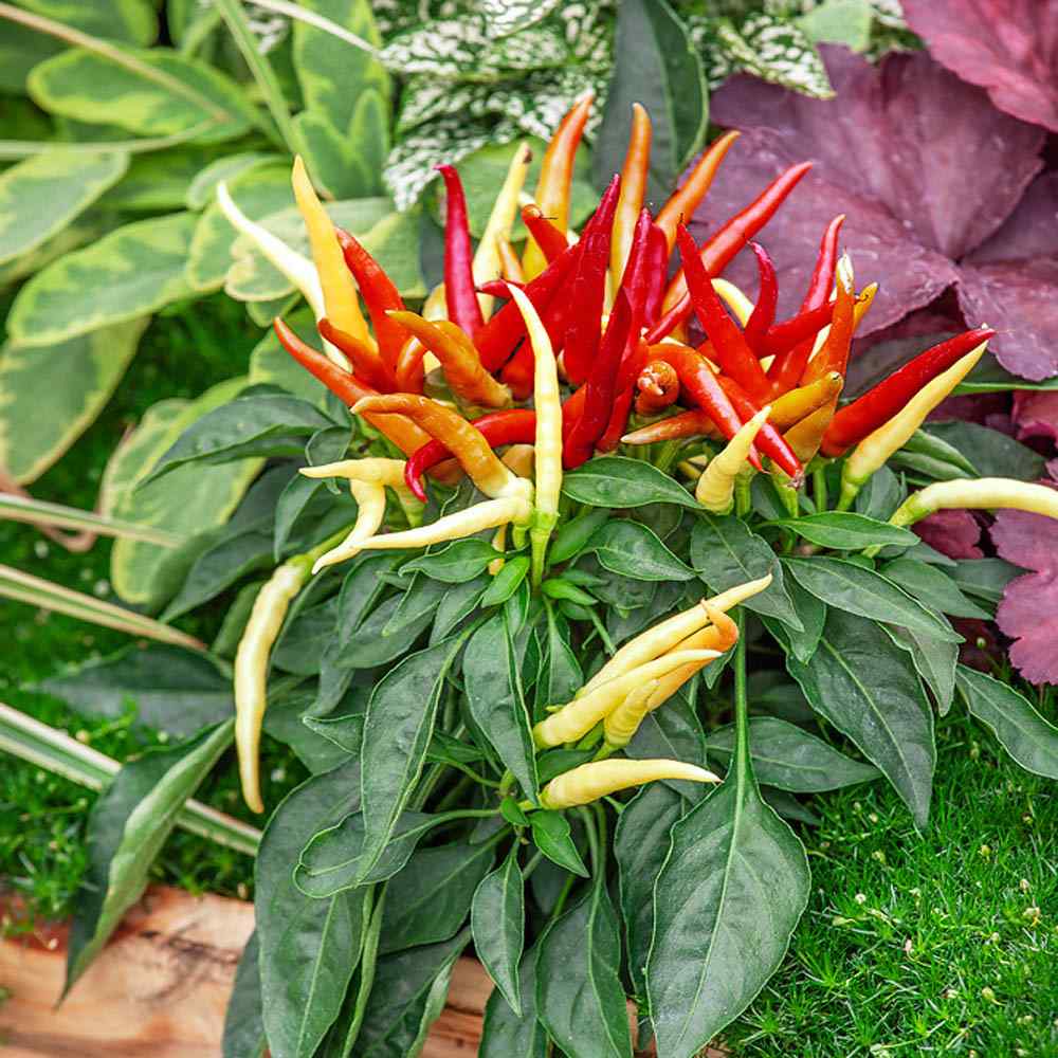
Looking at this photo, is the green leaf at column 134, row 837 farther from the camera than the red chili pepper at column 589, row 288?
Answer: Yes
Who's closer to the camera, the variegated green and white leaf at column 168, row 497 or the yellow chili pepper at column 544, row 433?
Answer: yellow chili pepper
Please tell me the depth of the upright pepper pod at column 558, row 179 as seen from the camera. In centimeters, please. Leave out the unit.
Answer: 42.4
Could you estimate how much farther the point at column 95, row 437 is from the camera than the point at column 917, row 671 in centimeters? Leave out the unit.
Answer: 20.1
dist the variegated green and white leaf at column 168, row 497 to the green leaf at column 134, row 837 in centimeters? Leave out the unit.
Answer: 12.0
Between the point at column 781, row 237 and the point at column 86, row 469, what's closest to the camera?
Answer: point at column 781, row 237
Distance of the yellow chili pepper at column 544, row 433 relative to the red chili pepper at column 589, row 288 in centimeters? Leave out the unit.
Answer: 3.0
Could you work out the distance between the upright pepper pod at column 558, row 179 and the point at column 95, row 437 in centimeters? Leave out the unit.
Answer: 22.3
